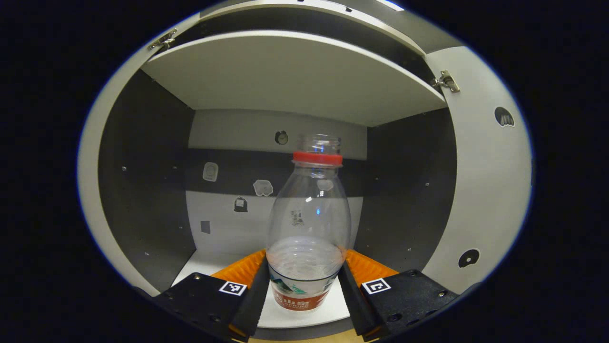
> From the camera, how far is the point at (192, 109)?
27 centimeters.
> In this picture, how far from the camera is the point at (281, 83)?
21 centimeters.
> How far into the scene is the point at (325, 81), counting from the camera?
20 centimeters.
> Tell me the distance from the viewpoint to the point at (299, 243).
9 centimeters.
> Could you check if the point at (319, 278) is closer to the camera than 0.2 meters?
Yes.
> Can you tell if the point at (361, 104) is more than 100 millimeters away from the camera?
Yes.
